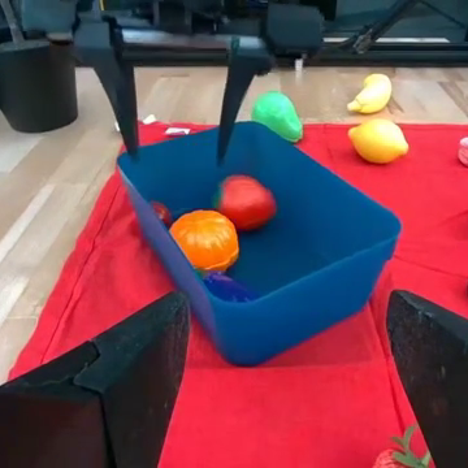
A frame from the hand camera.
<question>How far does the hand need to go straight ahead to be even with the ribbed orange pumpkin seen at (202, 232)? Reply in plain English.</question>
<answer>The fingertips would come level with the ribbed orange pumpkin seen at (202, 232) after a forward move of 17.3 centimeters.</answer>
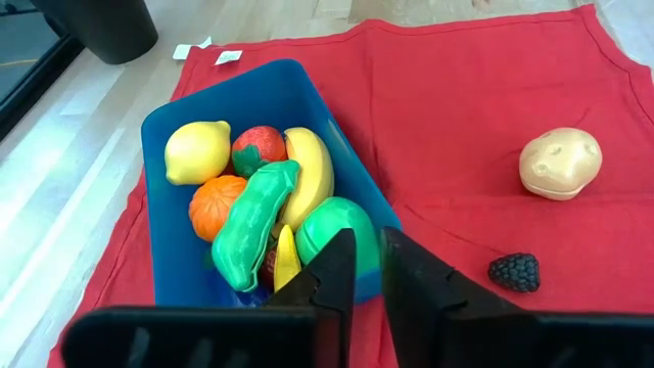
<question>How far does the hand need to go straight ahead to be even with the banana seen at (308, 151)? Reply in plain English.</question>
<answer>The fingertips would come level with the banana seen at (308, 151) after a forward move of 14.0 centimeters.</answer>
